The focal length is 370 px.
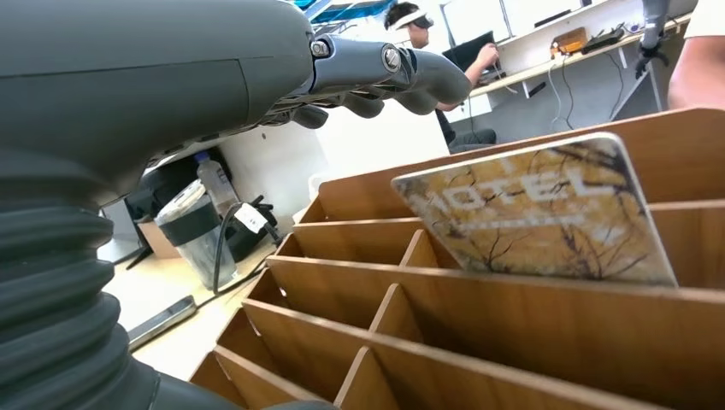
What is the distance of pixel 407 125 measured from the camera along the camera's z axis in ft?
1.582

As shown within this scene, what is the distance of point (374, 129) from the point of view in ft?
1.455
